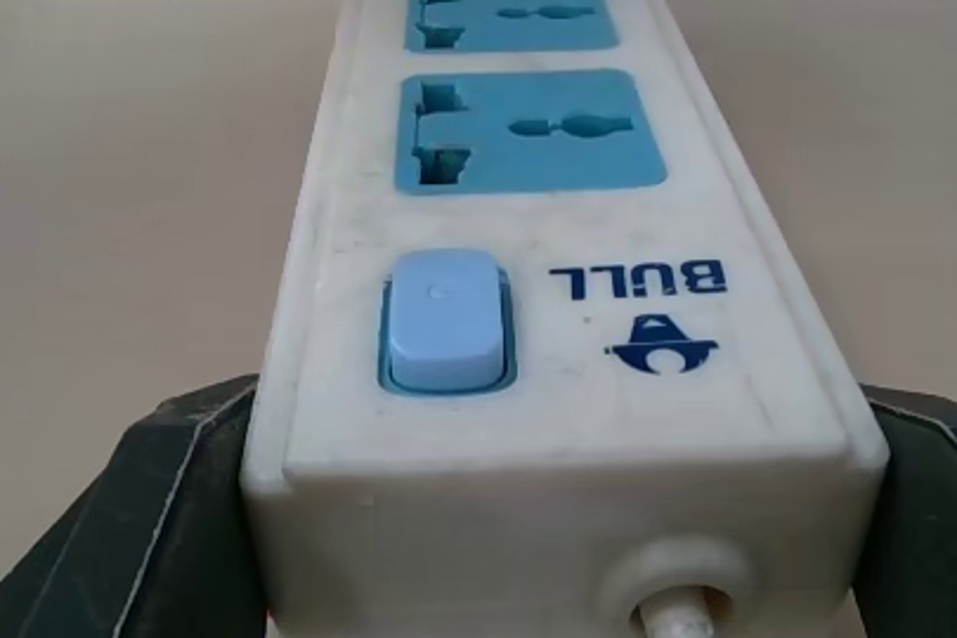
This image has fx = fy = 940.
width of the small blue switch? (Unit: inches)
0.4 inches.
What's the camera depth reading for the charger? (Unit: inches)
3.1 inches.
